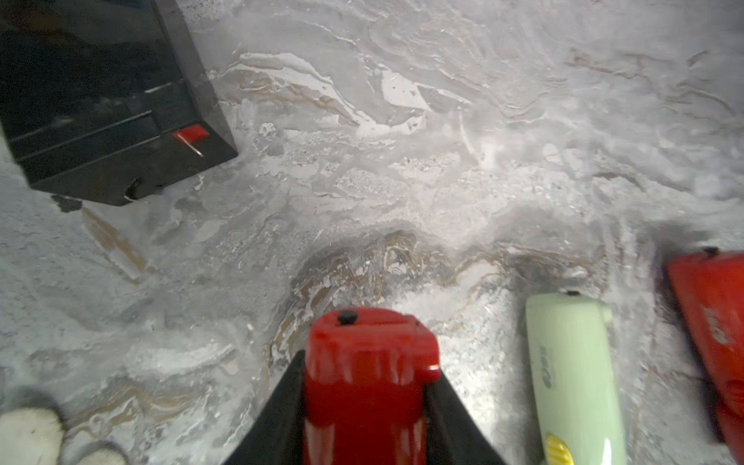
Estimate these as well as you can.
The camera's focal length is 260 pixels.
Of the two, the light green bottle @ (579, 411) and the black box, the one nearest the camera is the black box.
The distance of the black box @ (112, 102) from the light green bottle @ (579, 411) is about 25.9 cm.
